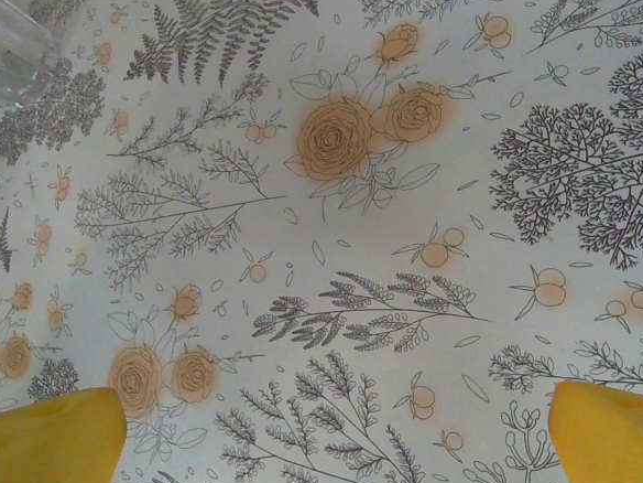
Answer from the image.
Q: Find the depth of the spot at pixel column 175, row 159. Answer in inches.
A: Roughly 10.1 inches
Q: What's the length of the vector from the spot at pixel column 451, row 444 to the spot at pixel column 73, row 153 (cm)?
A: Roughly 29.2 centimetres
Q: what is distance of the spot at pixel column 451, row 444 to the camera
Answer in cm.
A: Roughly 17.2 centimetres
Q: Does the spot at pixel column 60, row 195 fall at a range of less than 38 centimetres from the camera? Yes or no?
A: Yes
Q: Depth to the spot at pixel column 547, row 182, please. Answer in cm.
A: Roughly 17.3 centimetres
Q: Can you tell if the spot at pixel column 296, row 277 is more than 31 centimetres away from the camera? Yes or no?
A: No
